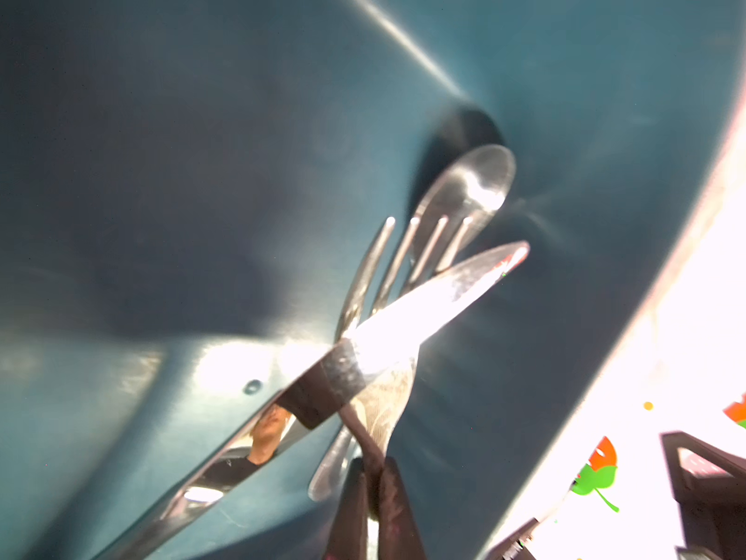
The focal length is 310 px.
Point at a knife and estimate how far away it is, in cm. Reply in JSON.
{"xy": [382, 341], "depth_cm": 8.3}
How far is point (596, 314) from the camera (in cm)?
9.3
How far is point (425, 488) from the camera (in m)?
0.117
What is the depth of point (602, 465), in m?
0.720
